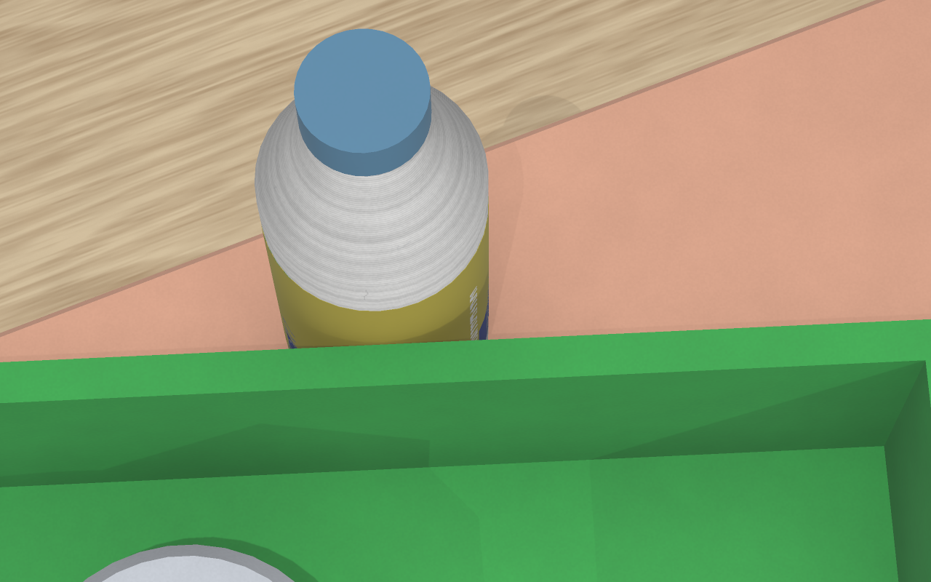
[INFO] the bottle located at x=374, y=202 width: 0.055 meters
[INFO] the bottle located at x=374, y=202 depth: 0.594 meters
